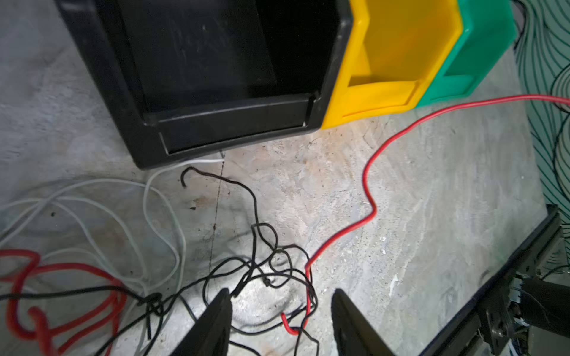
Q: Of the right or left border of the picture, which does the yellow bin at x=404, y=35 sit away from?
A: left
Q: If a curtain were drawn across the photo starting from the left edge, would the yellow bin at x=404, y=35 be hidden before the centre is?
A: no
